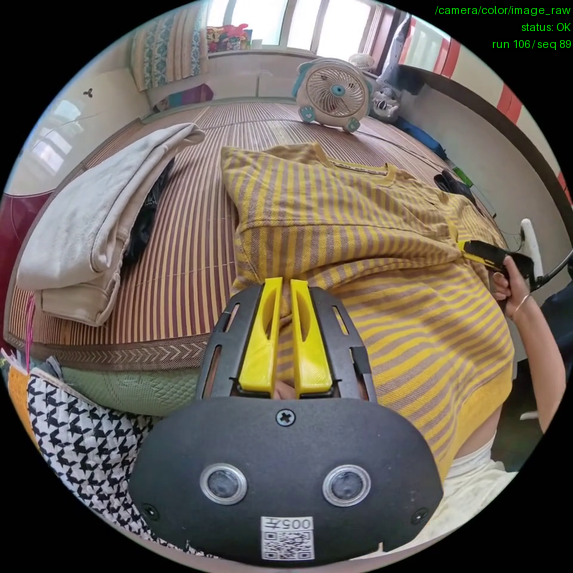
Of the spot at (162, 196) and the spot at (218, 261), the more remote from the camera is the spot at (162, 196).
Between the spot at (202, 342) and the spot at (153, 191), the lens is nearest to the spot at (202, 342).
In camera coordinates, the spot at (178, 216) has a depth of 21.7 cm.
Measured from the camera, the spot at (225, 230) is 21.4 cm away.
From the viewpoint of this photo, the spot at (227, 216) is 22.1 cm away.
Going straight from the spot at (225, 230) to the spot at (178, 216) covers 9.4 cm.
